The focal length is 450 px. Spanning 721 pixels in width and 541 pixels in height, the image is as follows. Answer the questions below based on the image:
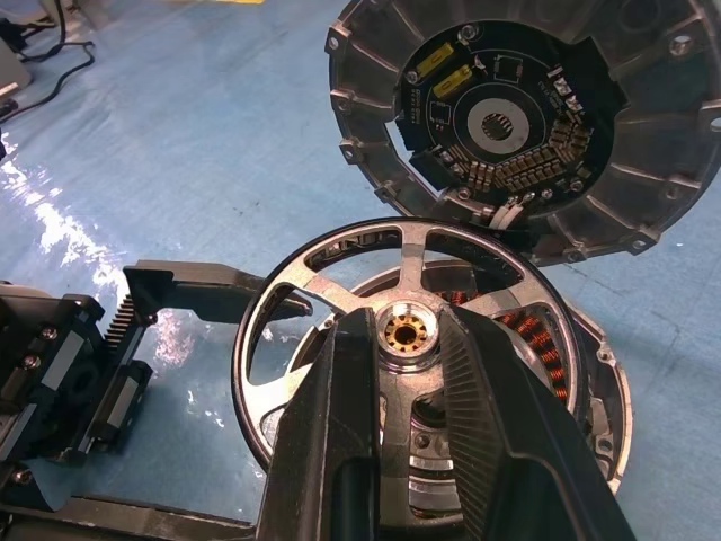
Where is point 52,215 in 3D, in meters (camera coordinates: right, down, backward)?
(-0.250, -0.046, -0.364)

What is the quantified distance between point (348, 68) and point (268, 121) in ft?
0.848

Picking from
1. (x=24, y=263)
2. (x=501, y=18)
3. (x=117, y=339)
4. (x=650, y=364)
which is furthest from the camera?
(x=24, y=263)

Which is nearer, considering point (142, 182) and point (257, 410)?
point (257, 410)

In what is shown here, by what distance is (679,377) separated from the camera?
0.143m

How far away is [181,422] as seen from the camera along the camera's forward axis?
18.4 centimetres

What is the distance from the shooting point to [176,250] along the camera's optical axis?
0.916 ft

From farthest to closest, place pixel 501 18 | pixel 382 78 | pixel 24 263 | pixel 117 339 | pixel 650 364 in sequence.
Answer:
pixel 24 263 > pixel 117 339 > pixel 650 364 > pixel 382 78 > pixel 501 18

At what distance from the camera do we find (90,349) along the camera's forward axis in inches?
6.40

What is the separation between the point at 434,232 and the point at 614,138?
0.158 ft

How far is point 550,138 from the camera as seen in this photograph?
108 mm

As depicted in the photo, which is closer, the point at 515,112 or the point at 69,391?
the point at 515,112

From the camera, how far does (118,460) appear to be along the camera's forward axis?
0.180 meters

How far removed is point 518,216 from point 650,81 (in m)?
0.048

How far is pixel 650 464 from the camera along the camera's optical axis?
130 millimetres

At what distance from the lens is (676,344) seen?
150mm

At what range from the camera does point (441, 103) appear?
4.58 inches

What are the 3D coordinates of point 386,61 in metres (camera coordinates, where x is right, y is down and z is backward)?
(0.008, -0.053, -0.112)

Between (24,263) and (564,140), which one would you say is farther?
(24,263)

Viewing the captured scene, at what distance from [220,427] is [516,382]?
0.140 meters

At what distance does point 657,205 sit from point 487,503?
0.081 meters

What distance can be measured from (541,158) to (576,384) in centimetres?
5.5

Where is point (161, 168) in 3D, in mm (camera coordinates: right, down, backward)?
(-156, -83, -357)
